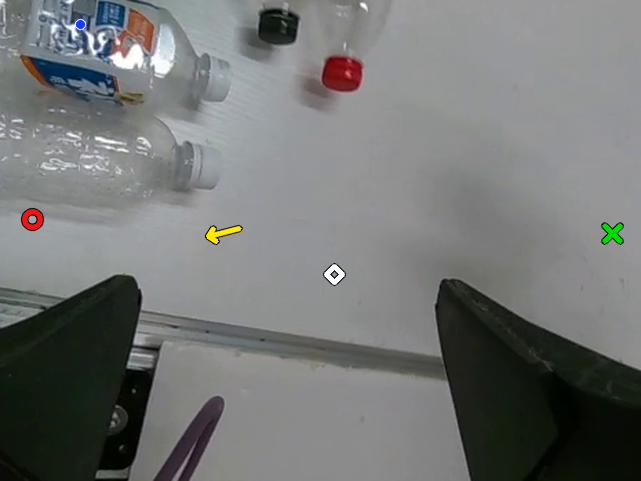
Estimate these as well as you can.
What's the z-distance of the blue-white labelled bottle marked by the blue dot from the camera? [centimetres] 30.1 cm
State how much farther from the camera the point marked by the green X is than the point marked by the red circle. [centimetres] 34.4 cm
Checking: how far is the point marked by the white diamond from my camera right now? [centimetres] 47.1 cm
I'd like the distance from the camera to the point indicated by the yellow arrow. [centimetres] 41.0 cm
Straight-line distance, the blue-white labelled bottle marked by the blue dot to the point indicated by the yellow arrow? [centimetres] 17.1 cm
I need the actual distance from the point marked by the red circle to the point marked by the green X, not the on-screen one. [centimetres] 65.6 cm
